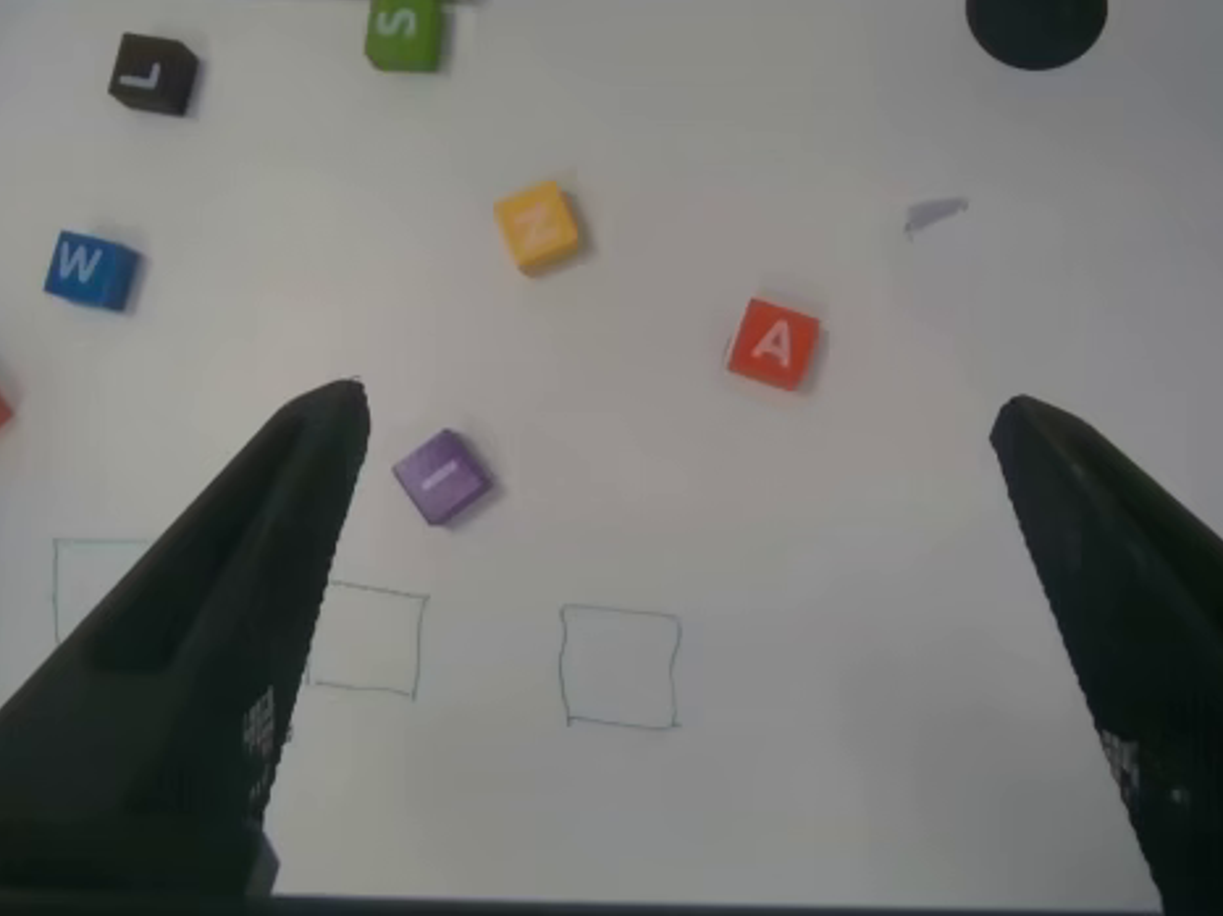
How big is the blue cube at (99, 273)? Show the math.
True size ≈ 3.4 cm
Endpoints: (54, 262), (132, 282)
Size in pixels = √((132 − 54)² + (282 − 262)²) = 81 px
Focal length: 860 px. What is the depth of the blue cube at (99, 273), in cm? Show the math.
Distance from the camera = focal length × true size / size in pixels = 860 × 3.4 / 81 = 36.1 cm
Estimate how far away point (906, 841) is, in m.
0.342
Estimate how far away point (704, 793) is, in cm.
35.0
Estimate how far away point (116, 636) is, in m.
0.079
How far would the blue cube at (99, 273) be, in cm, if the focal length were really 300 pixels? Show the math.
Distance from the camera = focal length × true size / size in pixels = 300 × 3.4 / 81 = 12.6 cm
